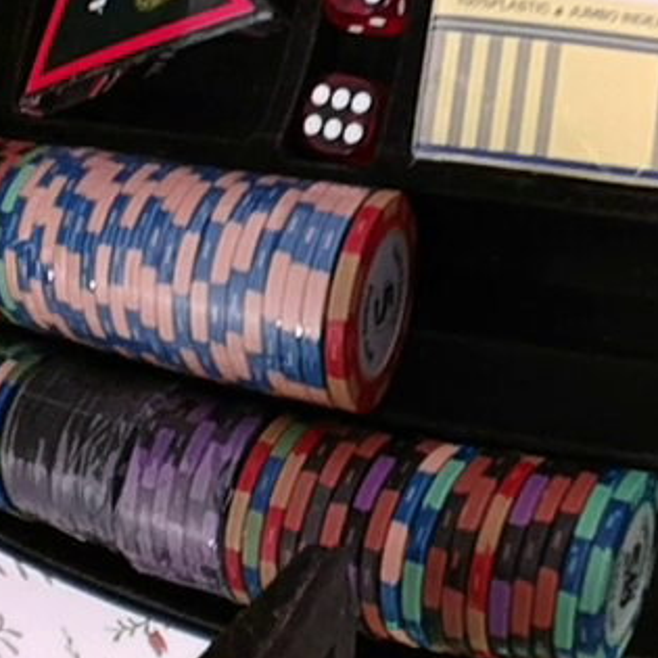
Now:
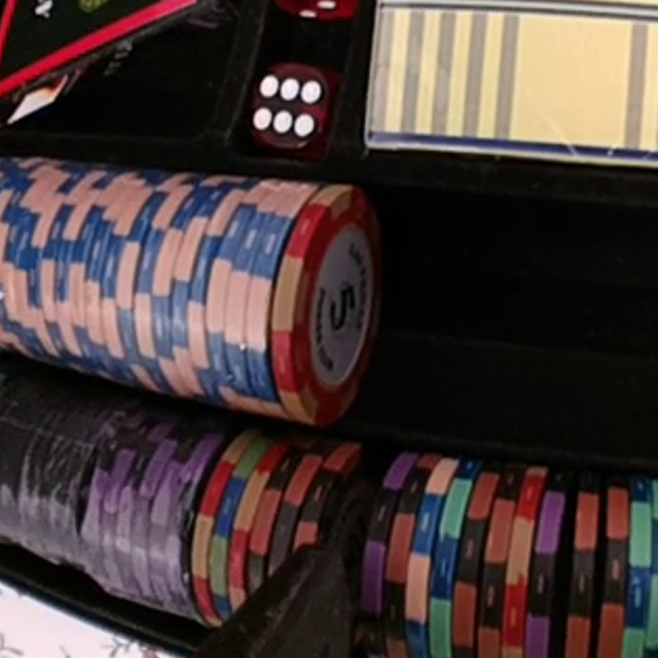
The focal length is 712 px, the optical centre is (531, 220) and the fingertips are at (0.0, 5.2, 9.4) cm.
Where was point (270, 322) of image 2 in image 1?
[326, 313]
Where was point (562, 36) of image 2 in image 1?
[599, 66]
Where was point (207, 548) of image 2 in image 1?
[243, 522]
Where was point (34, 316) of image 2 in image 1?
[85, 298]
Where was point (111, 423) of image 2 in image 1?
[151, 404]
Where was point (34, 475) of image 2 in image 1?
[71, 452]
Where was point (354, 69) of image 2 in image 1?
[402, 83]
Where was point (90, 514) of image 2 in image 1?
[127, 491]
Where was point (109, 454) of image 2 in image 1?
[148, 433]
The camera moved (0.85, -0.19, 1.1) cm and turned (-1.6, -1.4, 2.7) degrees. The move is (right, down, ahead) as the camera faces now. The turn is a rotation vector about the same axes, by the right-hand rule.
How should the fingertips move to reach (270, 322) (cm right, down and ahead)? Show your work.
In image 1: (326, 313)
Lens distortion: too large to triangulate
Depth by eye: about 9.4 cm
Right of the camera: about -3.6 cm
Down from the camera: about 1.4 cm
From the fingertips = (right, down, depth) - fingertips = (-3.6, 1.4, 9.4) - (0.0, 5.2, 9.4) = (-3.6, -3.8, 0.0) cm
If I closed now, would that point be between the fingertips? no
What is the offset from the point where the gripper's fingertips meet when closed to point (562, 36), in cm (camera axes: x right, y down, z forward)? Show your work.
In image 1: (599, 66)
Lens distortion: small
With the camera's turn undone = (599, 66) rotated by (1.6, 1.4, -2.7) degrees = (609, 41)
Shift in x = 609 - 562 = 47 px
Pixels from centre = 609 - 531 = 78 px
Depth = (focal length * move right - pixels from centre * move ahead) / shift = (712 * 0.85 - 78 * 1.1) / 47 = (605.2 - 85.8) / 47 = 519.4 / 47 = 11.1 cm
Right of the camera = (x - centre x) * depth / focal length = (562 - 531) * 11.1 / 712 = 0.5 cm
Down from the camera = (y - centre y) * depth / focal length = (36 - 220) * 11.1 / 712 = -2.9 cm
From the fingertips = (right, down, depth) - fingertips = (0.5, -2.9, 11.1) - (0.0, 5.2, 9.4) = (0.5, -8.1, 1.7) cm
If I closed now, would that point be between the fingertips? no
